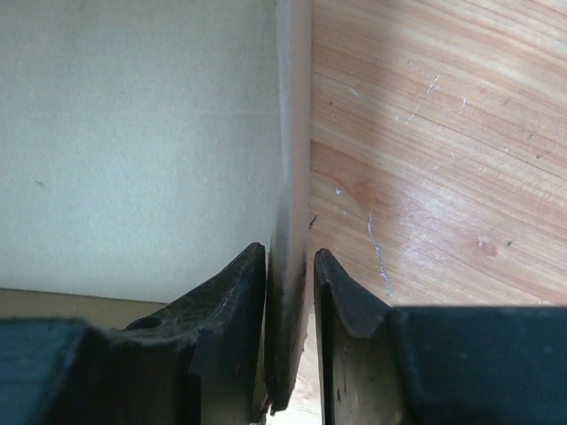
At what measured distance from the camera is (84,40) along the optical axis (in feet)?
0.55

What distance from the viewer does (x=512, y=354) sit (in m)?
0.03

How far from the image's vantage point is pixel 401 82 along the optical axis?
0.477ft

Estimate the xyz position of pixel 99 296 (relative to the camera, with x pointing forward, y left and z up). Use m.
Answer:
(0.190, 0.090, -0.041)

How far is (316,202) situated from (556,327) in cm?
12.9

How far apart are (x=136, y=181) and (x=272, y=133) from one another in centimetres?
6.7

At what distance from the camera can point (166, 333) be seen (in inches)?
2.74

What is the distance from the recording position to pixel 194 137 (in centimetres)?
16.4

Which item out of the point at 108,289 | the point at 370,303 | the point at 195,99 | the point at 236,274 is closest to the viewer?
the point at 370,303

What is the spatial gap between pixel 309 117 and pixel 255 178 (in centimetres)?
3.4

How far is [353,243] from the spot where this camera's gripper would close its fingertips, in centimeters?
3.0

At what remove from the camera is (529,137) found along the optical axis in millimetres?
138

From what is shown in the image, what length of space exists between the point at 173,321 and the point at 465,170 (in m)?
0.12

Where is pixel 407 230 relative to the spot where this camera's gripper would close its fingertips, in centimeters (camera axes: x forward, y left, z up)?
(0.5, -4.9, 1.0)

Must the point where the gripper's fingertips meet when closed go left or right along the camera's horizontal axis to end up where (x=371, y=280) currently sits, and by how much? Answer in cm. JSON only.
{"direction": "right", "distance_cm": 3.6}

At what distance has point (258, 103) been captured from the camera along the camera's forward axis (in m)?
0.15

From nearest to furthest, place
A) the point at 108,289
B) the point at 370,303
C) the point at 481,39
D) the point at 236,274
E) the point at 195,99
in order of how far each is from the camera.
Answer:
the point at 370,303 → the point at 236,274 → the point at 481,39 → the point at 195,99 → the point at 108,289

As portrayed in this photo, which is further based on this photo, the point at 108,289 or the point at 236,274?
the point at 108,289

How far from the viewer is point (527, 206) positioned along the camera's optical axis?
14.3 cm

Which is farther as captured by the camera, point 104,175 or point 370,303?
point 104,175

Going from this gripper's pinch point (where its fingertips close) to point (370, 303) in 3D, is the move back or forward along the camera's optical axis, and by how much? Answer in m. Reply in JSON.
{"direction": "back", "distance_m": 0.060}

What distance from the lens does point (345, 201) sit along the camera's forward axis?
6.22 inches

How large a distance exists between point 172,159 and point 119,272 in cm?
6.2

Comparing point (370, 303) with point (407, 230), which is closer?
point (370, 303)

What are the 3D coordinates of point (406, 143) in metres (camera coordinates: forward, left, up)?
(0.149, -0.049, 0.027)

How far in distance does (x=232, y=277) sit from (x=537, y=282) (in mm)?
122

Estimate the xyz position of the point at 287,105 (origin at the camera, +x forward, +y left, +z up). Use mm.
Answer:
(151, -2, 42)
